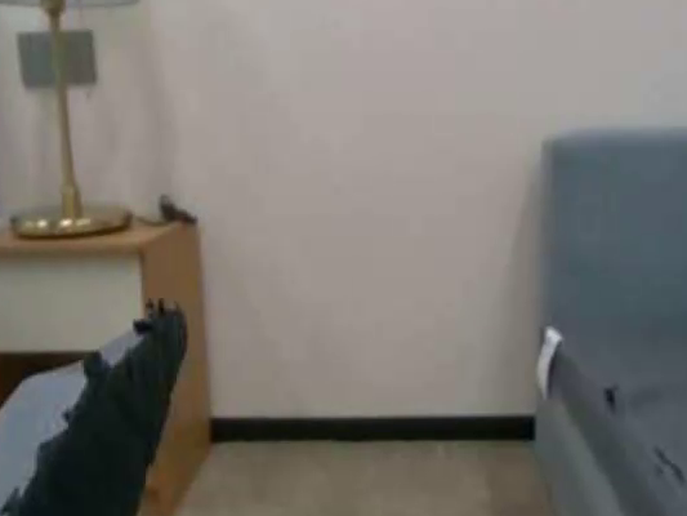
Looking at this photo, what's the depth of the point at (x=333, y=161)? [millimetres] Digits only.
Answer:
1513
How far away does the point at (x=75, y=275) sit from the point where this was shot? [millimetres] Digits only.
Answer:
1246
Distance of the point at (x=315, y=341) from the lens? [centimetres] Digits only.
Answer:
156
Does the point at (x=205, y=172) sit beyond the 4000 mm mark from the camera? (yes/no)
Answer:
No.
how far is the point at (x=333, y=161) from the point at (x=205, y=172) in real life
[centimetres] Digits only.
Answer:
31
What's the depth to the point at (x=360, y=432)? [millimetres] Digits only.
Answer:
1581
